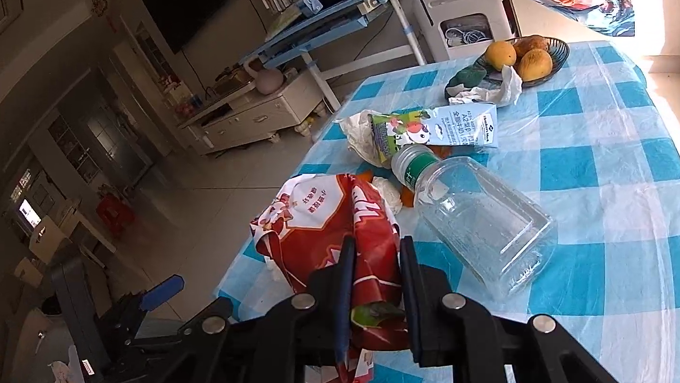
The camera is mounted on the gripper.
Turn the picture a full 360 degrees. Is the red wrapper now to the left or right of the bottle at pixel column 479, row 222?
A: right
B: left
B
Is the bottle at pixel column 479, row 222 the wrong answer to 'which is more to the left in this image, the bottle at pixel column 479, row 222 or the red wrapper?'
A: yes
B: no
A
